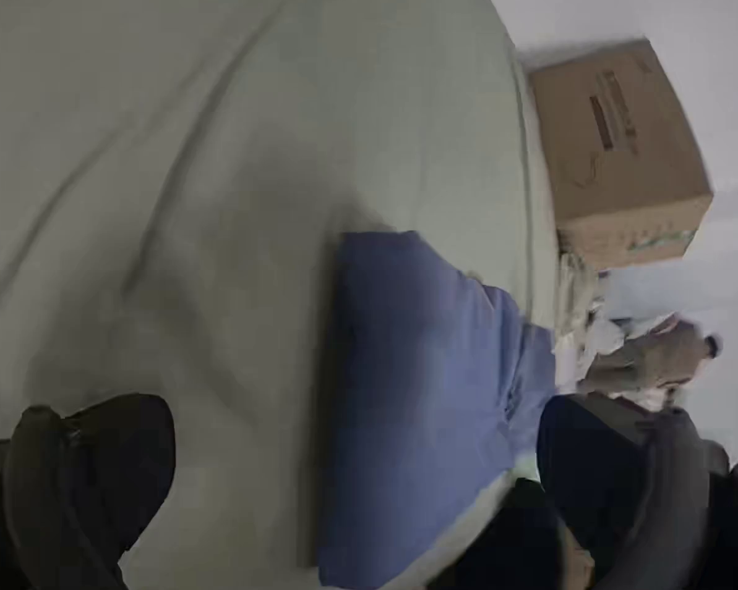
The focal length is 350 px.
**Question:** From this vantage point, how far off is the spot at pixel <444, 124>?
A: 0.272 meters B: 0.175 meters
**Answer:** A

**Question:** How far do you reckon the spot at pixel <274, 227> is from the spot at pixel <600, 346>?
A: 0.503 meters B: 1.103 meters
**Answer:** B

**Question:** Out of the spot at pixel <600, 346> and the spot at pixel <274, 227>, which is closer in?
A: the spot at pixel <600, 346> B: the spot at pixel <274, 227>
**Answer:** B

**Question:** How far off is the spot at pixel <281, 124> from whoever took this picture?
A: 0.261 meters B: 0.132 meters
**Answer:** B

**Question:** Quick one: depth of the spot at pixel <416, 8>?
A: 0.502 meters B: 0.259 meters C: 0.133 meters D: 0.069 meters
**Answer:** B

**Question:** Can you tell me whether the spot at pixel <89, 39> or the spot at pixel <296, 262> is closer to the camera?
A: the spot at pixel <89, 39> B: the spot at pixel <296, 262>
**Answer:** A

